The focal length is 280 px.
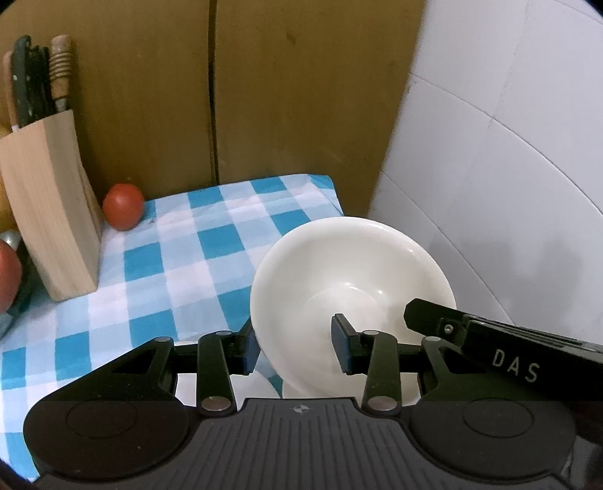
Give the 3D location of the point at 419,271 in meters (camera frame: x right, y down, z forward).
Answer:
(0.071, 0.008, 0.161)

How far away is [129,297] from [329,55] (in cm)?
44.7

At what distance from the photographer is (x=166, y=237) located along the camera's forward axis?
36.3 centimetres

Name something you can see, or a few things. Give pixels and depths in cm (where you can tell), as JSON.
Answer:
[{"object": "brown cupboard doors", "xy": [151, 94], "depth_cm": 29.7}, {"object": "wooden knife block", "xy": [49, 203]}, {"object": "blue checked cloth", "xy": [180, 264], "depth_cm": 33.7}, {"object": "tomato", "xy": [123, 206], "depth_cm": 33.1}]

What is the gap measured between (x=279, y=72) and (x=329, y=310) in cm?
35.9

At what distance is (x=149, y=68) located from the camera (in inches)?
10.55

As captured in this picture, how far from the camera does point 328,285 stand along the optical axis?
6.99 inches

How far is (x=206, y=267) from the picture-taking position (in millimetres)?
341

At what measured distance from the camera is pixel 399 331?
0.536 feet

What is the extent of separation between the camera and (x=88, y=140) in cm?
28.8

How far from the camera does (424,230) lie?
1.803 feet

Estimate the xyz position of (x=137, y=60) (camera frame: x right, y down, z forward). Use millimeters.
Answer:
(-214, -256, 250)

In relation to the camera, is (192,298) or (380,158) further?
(380,158)

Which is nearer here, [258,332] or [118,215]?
[258,332]

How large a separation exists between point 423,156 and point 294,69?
0.30 meters

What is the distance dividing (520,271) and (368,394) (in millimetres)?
443

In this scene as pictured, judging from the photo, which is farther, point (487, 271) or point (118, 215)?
point (487, 271)

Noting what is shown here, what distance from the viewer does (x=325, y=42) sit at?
0.34 meters
